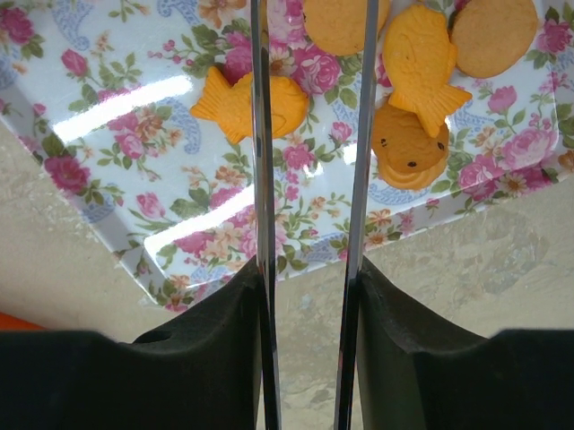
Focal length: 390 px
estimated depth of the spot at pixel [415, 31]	184 mm.
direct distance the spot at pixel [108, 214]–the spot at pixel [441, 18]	226 mm.
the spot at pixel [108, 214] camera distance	260 mm.
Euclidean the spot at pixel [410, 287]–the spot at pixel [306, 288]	77 mm.
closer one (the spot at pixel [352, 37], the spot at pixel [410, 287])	The spot at pixel [352, 37].
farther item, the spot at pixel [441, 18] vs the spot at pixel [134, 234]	The spot at pixel [134, 234].
